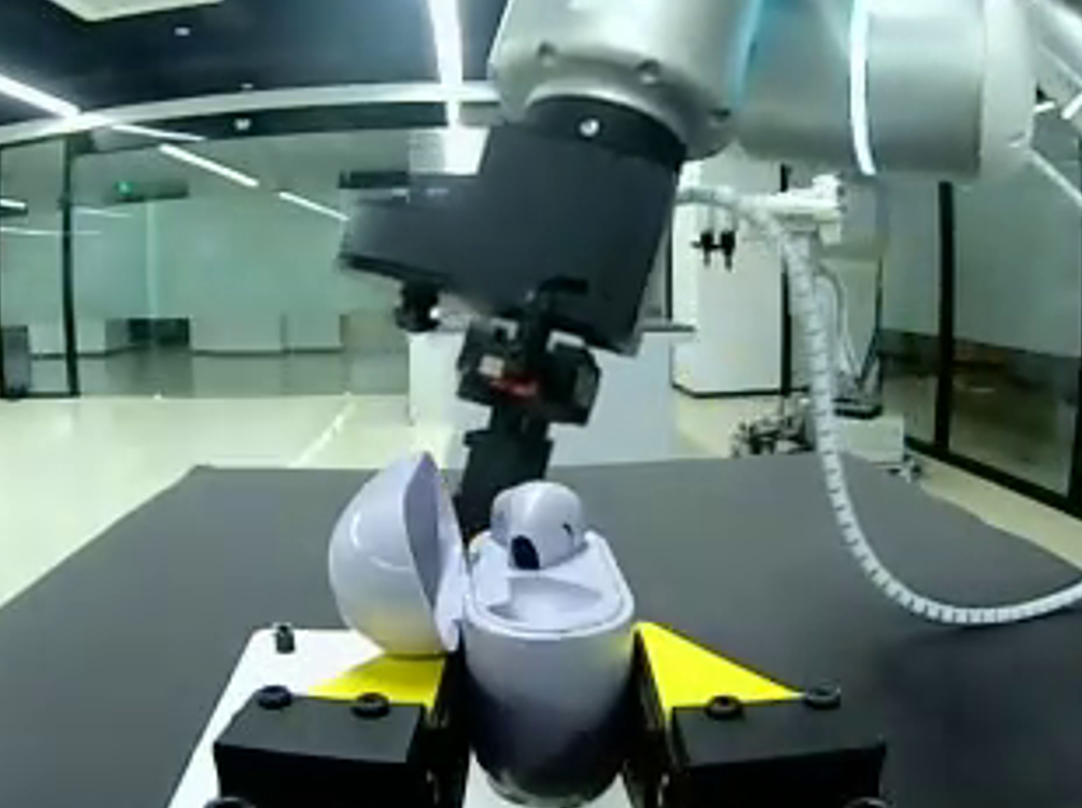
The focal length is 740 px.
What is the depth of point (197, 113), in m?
4.784
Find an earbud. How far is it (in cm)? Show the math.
Position in the image: (541, 515)
Edges: (491, 524), (583, 524)
Span in the image = 583 - 491 = 92 px
True span ≈ 1.6 cm
Distance from the camera = focal length × true span / span in the image = 740 × 1.6 / 92 = 12.9 cm
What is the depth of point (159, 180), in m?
4.773
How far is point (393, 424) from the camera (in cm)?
403.7
